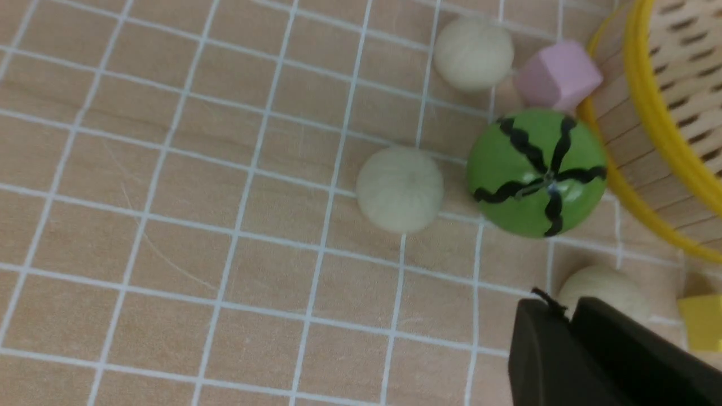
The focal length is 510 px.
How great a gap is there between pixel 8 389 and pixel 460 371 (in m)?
0.228

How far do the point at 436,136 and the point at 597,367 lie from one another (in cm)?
24.8

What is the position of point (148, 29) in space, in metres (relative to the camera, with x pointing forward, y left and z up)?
(0.310, 0.130, 0.109)

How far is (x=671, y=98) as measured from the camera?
0.354 m

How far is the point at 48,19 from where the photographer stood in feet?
0.980

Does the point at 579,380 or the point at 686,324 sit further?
the point at 686,324

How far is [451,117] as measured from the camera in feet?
1.111

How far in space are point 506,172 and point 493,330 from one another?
9.5 centimetres

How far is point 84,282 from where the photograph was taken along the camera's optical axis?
0.857 feet

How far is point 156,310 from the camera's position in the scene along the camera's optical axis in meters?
0.264

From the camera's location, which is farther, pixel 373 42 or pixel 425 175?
pixel 373 42

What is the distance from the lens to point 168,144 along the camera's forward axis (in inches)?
11.47

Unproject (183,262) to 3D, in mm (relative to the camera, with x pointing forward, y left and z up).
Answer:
(274, 96, -29)

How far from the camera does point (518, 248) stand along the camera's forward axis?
1.046 ft

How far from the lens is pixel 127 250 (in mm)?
270

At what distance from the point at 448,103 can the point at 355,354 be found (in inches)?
6.84

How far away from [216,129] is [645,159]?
262 mm

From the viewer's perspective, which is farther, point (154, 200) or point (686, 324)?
point (686, 324)

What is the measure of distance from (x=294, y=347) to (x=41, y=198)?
0.154 meters

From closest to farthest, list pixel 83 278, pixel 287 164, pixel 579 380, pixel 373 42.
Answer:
pixel 579 380 → pixel 83 278 → pixel 287 164 → pixel 373 42

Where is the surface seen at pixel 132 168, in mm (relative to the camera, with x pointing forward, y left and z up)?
(283, 128, 22)

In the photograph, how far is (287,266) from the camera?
28.5 centimetres

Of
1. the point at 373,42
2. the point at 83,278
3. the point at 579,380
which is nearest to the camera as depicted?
the point at 579,380
